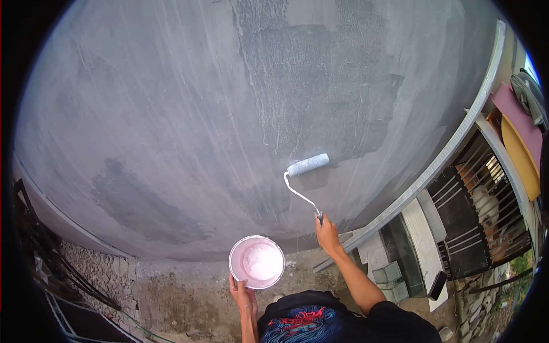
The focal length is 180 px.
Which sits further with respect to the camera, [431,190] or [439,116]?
[431,190]

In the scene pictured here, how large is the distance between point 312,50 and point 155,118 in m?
0.34

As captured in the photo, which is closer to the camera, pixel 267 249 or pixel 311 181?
pixel 311 181

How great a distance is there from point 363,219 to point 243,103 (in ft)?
3.32

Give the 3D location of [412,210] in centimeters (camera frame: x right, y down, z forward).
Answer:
(74.8, 21.3, 81.3)

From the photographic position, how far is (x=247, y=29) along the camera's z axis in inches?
8.16

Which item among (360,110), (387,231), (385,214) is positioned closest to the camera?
(360,110)

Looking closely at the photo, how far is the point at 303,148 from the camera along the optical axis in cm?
45.0

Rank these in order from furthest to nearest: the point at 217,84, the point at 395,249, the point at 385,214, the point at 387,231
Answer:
the point at 387,231
the point at 395,249
the point at 385,214
the point at 217,84

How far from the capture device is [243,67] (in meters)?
0.26

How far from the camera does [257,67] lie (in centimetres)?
26.6

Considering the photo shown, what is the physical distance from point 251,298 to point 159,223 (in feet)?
1.89

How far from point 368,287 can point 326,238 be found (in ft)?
0.70

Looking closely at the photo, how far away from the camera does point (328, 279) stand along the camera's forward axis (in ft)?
4.04

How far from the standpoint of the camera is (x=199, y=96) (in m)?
0.29

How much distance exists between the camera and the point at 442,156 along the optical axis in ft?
1.41

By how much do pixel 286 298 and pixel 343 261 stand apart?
239mm

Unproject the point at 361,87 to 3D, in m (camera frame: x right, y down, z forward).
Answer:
(0.169, -0.186, 0.323)

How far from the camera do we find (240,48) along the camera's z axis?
23.1 cm

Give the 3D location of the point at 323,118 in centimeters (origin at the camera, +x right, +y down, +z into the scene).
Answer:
(9.0, -12.7, 38.0)

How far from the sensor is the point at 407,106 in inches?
14.58

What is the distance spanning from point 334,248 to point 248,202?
1.117 feet

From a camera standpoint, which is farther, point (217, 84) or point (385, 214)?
point (385, 214)
